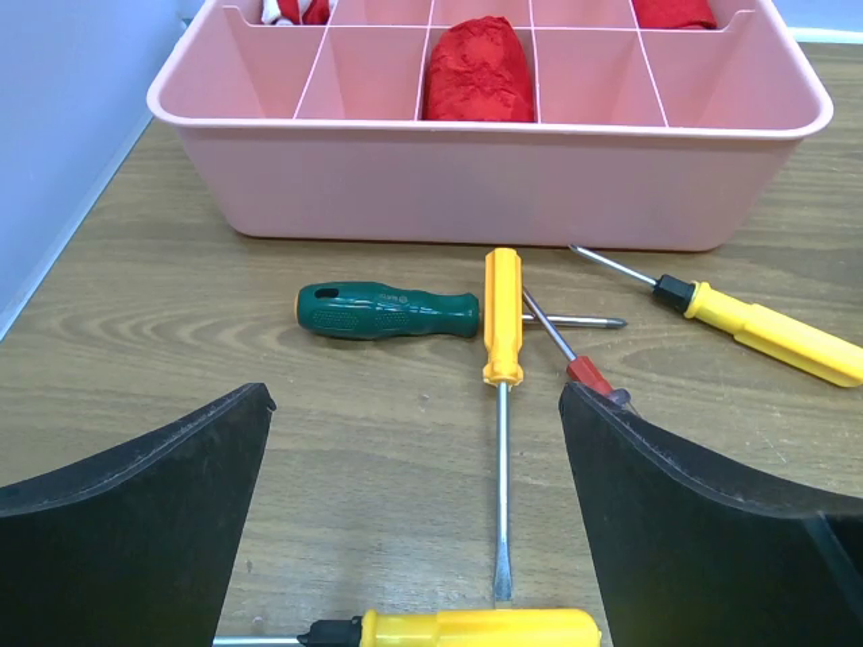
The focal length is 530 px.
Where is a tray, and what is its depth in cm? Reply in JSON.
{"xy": [486, 175], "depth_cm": 24.4}
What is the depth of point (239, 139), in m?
0.23
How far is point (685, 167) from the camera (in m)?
0.23
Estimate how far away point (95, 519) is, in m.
0.07
